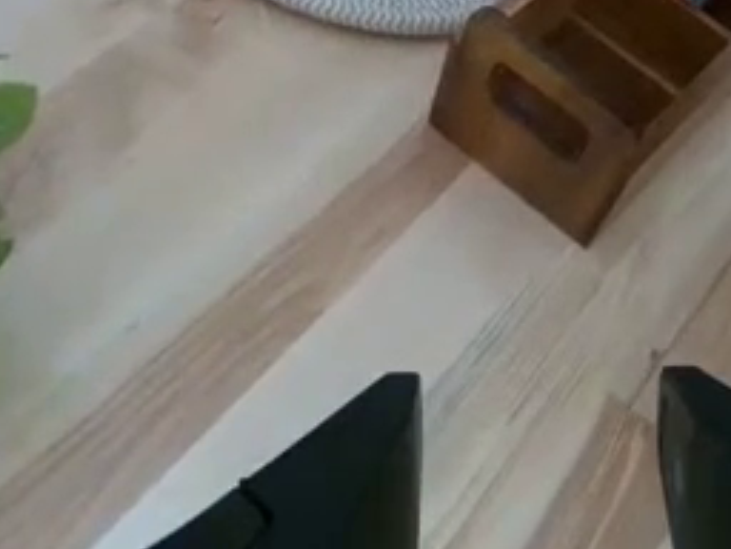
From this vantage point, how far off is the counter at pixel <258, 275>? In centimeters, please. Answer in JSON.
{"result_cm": 31.7}
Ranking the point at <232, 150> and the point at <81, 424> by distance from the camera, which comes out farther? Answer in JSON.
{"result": "point at <232, 150>"}
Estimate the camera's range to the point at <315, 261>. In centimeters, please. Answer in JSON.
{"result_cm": 32.2}
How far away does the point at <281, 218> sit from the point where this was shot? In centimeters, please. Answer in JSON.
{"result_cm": 32.9}
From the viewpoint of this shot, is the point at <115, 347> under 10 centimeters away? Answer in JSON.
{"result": false}
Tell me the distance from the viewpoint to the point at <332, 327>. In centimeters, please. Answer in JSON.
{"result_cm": 31.2}
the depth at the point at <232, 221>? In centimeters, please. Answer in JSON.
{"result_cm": 32.6}
